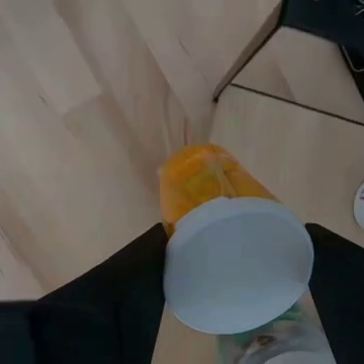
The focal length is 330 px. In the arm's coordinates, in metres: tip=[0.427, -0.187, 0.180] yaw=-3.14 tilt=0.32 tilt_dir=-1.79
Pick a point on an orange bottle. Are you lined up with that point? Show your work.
Orange bottle: at (212, 194)
Where the gripper would land: (240, 242)
Gap right in the picture: about -0.010 m
Gap up in the picture: about 0.017 m
Picture right, in the arm's axes = (cos(yaw), sin(yaw)) = (cos(-3.14), sin(-3.14)) = (-1.000, -0.002)
Picture up, in the arm's axes = (-sin(yaw), cos(yaw)) = (0.002, -1.000)
Move = gap right * picture right + gap up * picture up = -0.010 * (-1.000, -0.002) + 0.017 * (0.002, -1.000) = (0.010, -0.017) m
Target = tip + move = (0.427, -0.187) + (0.010, -0.017) = (0.437, -0.204) m
Length of the move = sqrt(0.010^2 + (-0.017)^2) = 0.01972 m
Lined up (within 0.02 m)? 0.01972 < 0.02, so yes
